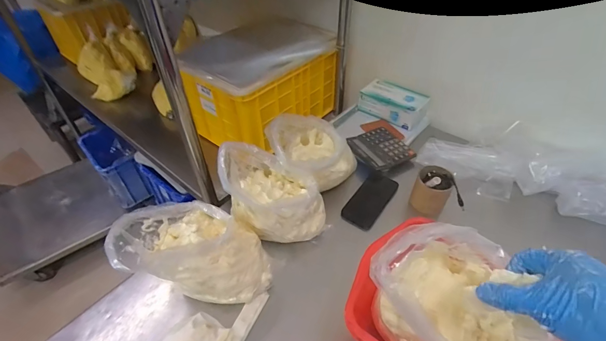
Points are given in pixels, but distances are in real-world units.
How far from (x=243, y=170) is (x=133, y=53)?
1.39 m

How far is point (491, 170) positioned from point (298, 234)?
53.2cm

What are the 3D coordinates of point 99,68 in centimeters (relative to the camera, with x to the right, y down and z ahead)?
(-97.2, -48.9, 150.0)

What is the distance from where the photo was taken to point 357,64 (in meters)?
1.22

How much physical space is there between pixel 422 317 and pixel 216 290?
1.187 ft

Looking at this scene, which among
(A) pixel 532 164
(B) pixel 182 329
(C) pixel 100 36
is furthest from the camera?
(C) pixel 100 36

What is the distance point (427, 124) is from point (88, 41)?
163.6cm

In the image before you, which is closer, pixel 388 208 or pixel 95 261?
pixel 388 208

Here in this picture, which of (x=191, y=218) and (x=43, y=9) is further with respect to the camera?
(x=43, y=9)

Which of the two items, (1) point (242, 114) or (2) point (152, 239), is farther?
(1) point (242, 114)

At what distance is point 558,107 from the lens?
101.6cm

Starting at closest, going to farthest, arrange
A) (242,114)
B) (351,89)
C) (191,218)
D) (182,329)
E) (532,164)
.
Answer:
(182,329) < (191,218) < (532,164) < (242,114) < (351,89)

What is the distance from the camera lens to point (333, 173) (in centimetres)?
73.9

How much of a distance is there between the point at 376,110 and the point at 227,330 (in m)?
0.79

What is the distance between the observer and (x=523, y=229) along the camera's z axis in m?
0.74

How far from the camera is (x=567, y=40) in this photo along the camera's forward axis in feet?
3.16

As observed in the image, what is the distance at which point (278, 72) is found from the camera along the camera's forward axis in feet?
2.98

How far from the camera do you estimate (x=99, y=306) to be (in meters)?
0.60

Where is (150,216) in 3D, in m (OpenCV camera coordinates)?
(-0.277, 0.084, 0.572)

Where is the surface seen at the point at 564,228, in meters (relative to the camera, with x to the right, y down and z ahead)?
(0.602, 0.133, 0.722)

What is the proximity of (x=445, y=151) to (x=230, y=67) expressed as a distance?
70.6cm

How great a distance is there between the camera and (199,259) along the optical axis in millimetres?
518

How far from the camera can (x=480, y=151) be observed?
0.82 metres
